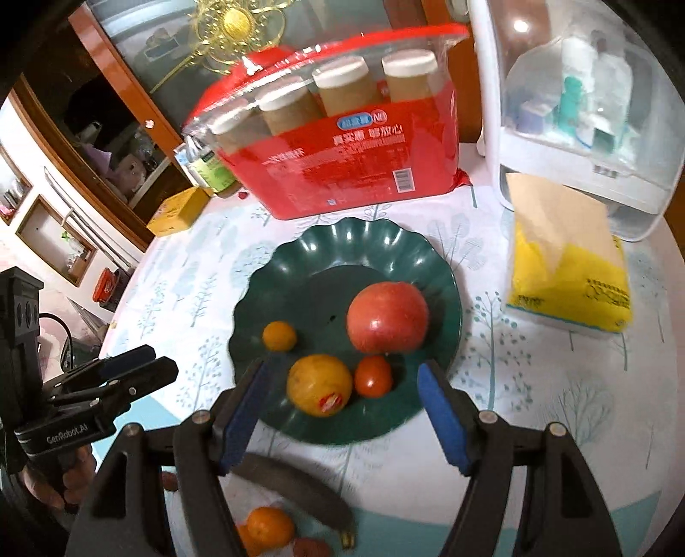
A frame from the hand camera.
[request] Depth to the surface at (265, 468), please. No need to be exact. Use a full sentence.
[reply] Measured from the camera, the surface at (265, 468) is 19 centimetres away.
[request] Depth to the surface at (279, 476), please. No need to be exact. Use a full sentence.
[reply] Measured from the camera, the surface at (279, 476) is 18 centimetres away.
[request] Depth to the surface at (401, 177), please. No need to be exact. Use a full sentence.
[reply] Measured from the camera, the surface at (401, 177) is 29 centimetres away.
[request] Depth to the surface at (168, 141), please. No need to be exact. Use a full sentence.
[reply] Measured from the camera, the surface at (168, 141) is 49 centimetres away.
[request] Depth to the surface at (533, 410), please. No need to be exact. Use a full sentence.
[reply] Measured from the camera, the surface at (533, 410) is 16 centimetres away.
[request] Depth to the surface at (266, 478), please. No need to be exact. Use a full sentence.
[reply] Measured from the camera, the surface at (266, 478) is 18 centimetres away.
